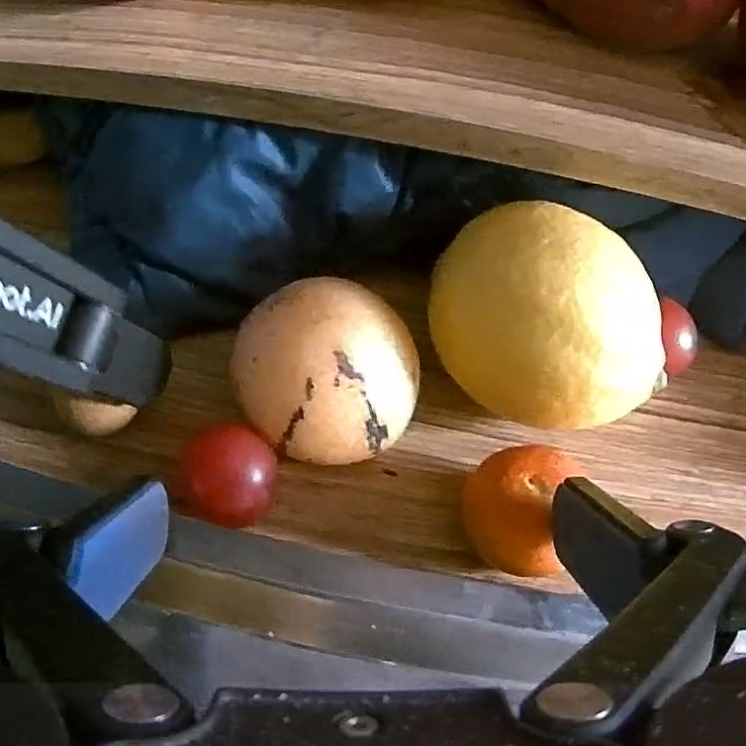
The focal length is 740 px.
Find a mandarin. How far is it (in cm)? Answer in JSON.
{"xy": [514, 512], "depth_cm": 16.4}
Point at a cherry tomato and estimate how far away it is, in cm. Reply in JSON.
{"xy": [228, 474], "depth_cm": 16.9}
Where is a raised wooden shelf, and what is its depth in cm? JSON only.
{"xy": [351, 66], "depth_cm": 18.2}
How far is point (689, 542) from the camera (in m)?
0.093
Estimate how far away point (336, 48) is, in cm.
18.6
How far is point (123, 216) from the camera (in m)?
0.201
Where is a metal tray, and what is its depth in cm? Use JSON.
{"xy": [351, 576], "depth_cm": 15.9}
